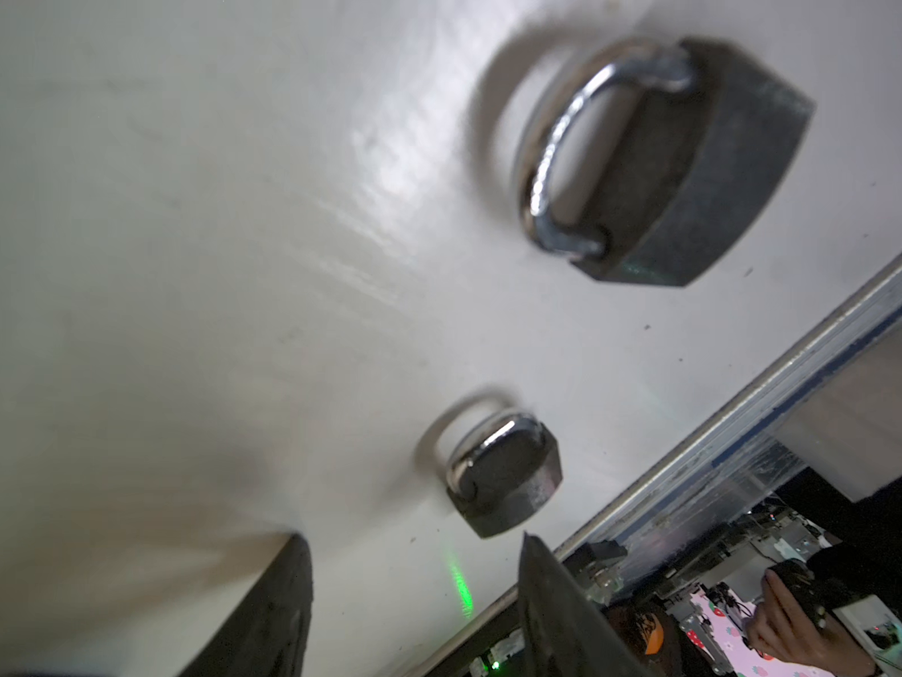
In the pointing direction, the distance still to close between the jaws and the matt grey padlock near (503, 476) is 1 centimeter.
In the left-right direction, the matt grey padlock near (503, 476) is displaced from the claw by 2 centimeters right.
